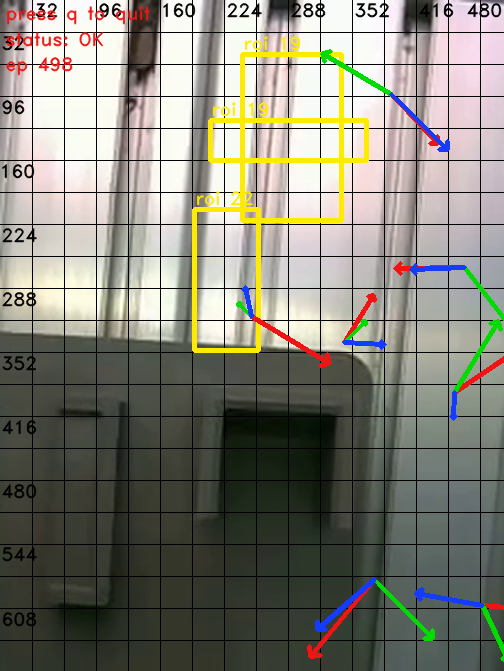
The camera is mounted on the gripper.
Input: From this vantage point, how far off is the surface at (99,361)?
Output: 25.9 cm
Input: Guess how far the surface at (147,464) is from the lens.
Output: 25.6 cm
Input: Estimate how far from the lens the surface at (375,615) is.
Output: 26.0 cm
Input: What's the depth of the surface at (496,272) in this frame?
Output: 27.3 cm
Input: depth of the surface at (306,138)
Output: 27.7 cm
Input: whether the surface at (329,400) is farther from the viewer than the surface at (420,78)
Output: No
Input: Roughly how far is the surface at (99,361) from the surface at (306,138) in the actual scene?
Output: 9.0 cm
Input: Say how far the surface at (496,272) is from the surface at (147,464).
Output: 11.6 cm
